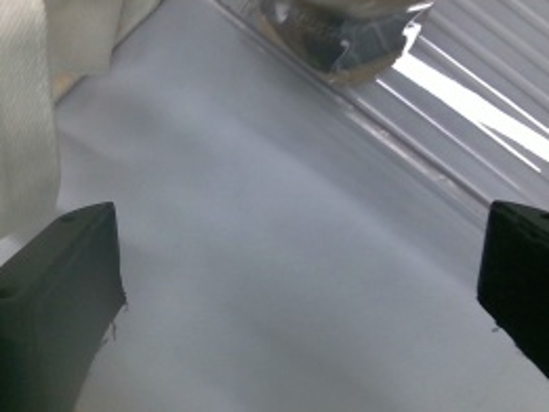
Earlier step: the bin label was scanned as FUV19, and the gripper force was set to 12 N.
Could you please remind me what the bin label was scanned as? FUV19
What is the distance between the spot @ 531,93 and point 268,47, measured point to point? Measure in centimeters. 10.4 centimeters.
What's the depth of point 150,389 in this frame? Measure in centimeters. 21.2 centimeters.
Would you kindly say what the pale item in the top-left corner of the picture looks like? Off-white woven fabric, like a strap
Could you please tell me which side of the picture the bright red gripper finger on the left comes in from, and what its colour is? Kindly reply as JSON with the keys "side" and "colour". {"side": "left", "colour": "black or dark grey, not bright red"}
Checking: how far is the spot @ 531,93 from my camera right now? Measure in centimeters. 17.8 centimeters.
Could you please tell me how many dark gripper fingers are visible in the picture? Two dark gripper fingers are visible.
